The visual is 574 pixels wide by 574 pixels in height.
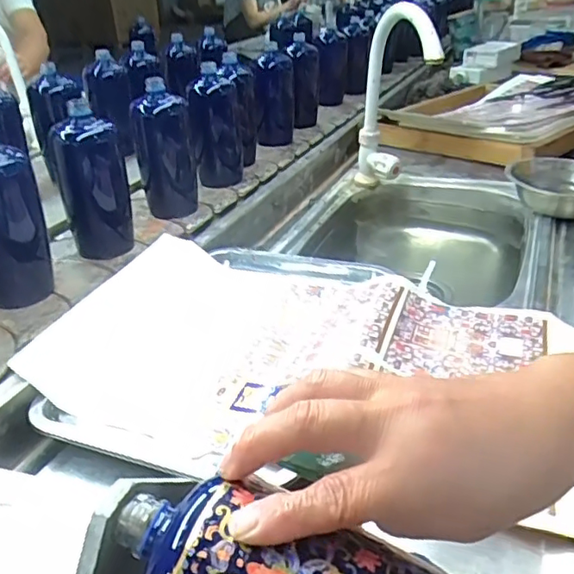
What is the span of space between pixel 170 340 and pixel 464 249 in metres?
0.517

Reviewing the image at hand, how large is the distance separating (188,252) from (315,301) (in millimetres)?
183

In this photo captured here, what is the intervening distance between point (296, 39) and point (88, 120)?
0.755m

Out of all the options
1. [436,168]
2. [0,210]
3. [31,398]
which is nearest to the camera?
[31,398]

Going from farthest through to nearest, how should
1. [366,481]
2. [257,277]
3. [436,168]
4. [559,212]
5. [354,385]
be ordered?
[436,168]
[559,212]
[257,277]
[354,385]
[366,481]

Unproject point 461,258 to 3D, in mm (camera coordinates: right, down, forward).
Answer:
(274, -44, 898)

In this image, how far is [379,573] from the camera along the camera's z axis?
0.748ft

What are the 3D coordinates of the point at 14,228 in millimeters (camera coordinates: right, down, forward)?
(-303, -65, 636)

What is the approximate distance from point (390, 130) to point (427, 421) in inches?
42.27

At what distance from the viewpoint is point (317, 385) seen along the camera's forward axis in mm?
262

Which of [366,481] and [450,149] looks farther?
[450,149]

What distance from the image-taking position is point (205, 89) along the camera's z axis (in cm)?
91.5

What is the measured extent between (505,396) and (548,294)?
0.441 m

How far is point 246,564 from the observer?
0.225m

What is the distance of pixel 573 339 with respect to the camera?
0.563 metres

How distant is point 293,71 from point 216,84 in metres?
0.337

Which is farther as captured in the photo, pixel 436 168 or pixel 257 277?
pixel 436 168

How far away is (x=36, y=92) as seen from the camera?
968 millimetres

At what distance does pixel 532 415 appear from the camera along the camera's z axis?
24.2cm

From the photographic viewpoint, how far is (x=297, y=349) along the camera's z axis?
57.0 cm

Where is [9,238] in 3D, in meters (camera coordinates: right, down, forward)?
(-0.309, -0.054, 0.638)

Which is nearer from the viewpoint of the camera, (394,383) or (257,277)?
(394,383)

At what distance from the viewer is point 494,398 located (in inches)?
9.89
